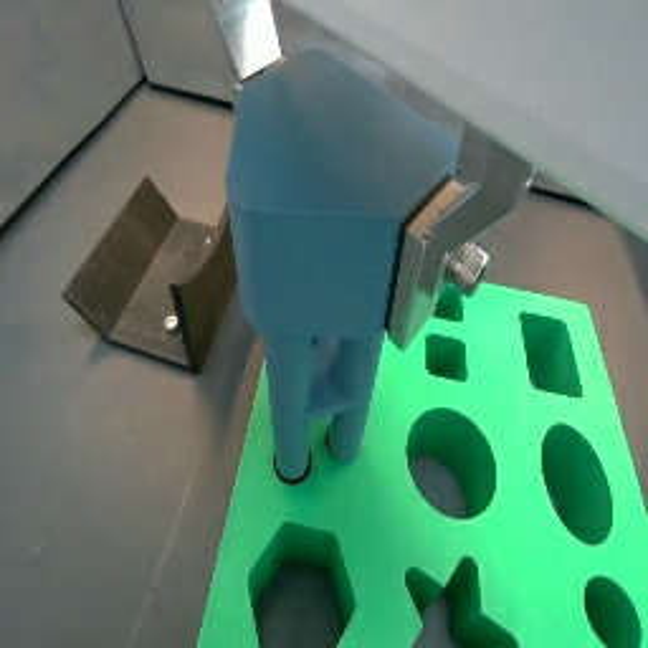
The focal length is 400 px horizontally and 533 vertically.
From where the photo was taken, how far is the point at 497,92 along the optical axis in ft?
0.217

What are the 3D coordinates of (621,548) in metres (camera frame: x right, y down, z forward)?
(0.164, 0.090, 0.210)

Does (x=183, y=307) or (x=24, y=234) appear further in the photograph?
(x=24, y=234)

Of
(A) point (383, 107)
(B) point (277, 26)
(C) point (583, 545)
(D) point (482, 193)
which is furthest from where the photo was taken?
(B) point (277, 26)

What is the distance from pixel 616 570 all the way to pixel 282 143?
23.2 cm

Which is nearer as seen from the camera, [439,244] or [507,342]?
[439,244]

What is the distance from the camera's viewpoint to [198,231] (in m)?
0.377

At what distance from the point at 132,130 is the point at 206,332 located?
27.4 centimetres

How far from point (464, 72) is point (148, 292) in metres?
0.318

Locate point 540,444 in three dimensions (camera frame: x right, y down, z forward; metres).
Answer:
(0.136, 0.055, 0.238)

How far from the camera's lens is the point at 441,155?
0.398 feet

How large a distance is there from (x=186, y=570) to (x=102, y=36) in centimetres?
49.4

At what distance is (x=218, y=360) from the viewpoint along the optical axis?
0.315 m

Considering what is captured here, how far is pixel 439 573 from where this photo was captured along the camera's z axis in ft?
0.653

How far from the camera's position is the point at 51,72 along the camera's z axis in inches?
16.95

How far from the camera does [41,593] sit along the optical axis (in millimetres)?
229

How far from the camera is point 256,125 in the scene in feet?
0.418

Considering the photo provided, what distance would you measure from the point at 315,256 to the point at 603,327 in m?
0.350

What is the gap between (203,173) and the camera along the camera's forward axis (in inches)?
17.06

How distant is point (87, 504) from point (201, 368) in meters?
0.102

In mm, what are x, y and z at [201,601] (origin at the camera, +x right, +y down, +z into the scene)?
(-68, 123, 231)

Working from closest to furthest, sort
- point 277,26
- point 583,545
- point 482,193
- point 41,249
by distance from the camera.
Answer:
point 482,193, point 583,545, point 41,249, point 277,26

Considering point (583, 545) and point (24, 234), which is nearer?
point (583, 545)
